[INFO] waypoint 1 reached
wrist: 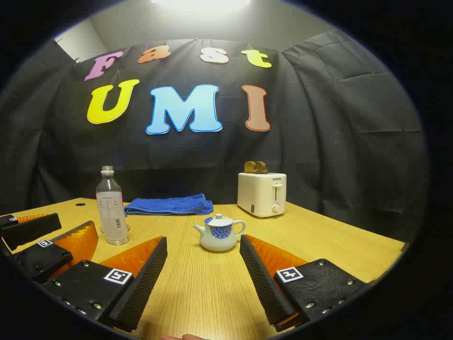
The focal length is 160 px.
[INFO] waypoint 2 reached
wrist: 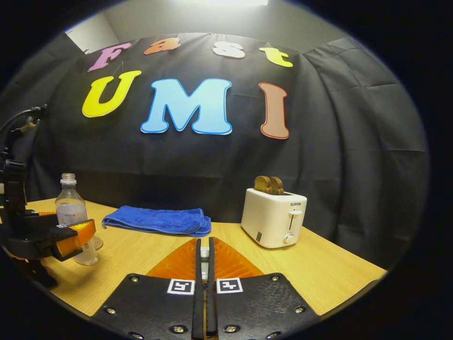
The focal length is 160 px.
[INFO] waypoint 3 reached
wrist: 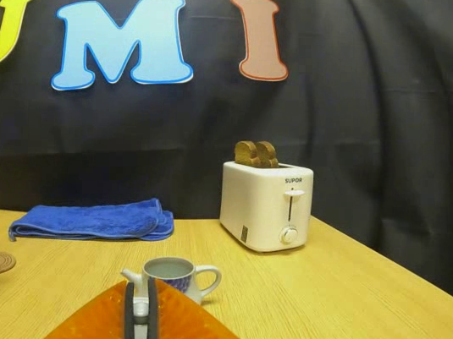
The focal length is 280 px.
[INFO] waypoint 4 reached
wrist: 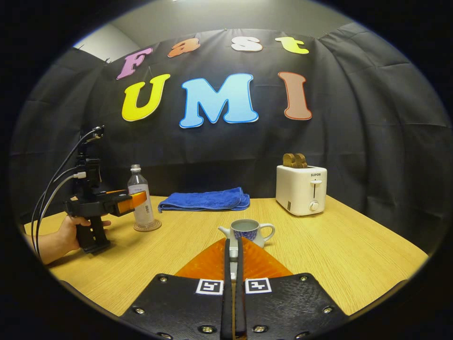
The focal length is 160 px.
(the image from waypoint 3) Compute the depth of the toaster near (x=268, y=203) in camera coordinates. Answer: 45.9 cm
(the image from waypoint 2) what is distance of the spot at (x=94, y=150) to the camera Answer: 46.2 cm
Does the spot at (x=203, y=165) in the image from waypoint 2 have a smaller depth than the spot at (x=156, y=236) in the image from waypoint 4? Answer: nope
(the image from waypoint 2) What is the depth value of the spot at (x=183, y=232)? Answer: 40.1 cm
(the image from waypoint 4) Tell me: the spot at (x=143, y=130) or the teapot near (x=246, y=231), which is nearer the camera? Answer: the teapot near (x=246, y=231)
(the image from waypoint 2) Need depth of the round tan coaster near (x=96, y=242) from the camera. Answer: 22.5 cm
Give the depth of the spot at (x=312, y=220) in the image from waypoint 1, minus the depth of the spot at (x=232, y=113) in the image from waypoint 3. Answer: -23.2 cm
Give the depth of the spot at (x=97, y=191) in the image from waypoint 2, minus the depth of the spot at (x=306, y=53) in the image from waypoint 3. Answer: -23.9 cm
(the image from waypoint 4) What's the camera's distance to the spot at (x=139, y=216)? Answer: 35.3 cm
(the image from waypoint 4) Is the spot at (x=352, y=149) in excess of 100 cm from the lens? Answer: nope
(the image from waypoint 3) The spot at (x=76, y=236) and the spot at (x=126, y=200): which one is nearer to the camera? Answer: the spot at (x=76, y=236)
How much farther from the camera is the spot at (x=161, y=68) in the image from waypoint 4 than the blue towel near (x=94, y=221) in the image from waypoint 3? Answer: 13.1 cm
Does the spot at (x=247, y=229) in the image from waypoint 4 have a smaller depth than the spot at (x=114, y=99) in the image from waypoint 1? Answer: yep
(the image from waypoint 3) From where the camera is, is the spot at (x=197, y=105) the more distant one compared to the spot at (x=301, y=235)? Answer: yep
